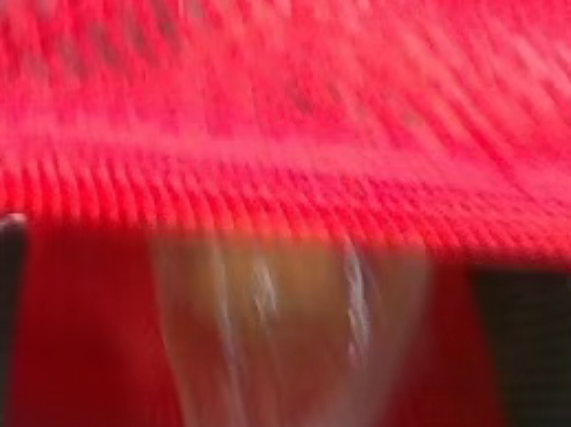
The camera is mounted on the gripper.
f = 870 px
How far is the surface at 331,100 from where the picture was taken? A rough figure will do.
=> About 9 centimetres
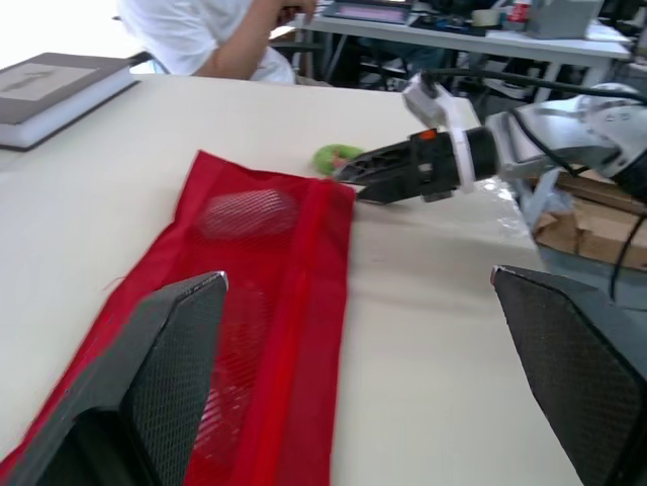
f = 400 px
How far is the surface at 511,260 from where the picture was taken? A rough figure will do.
=> About 36 centimetres
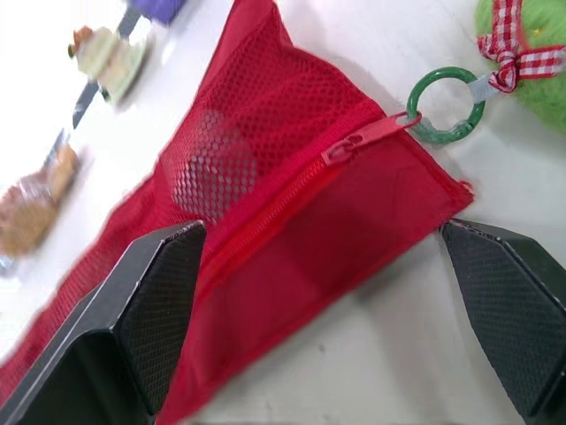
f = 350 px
How far is the surface at 330,44 from where the picture was taken? A rough figure will do.
=> About 16 centimetres
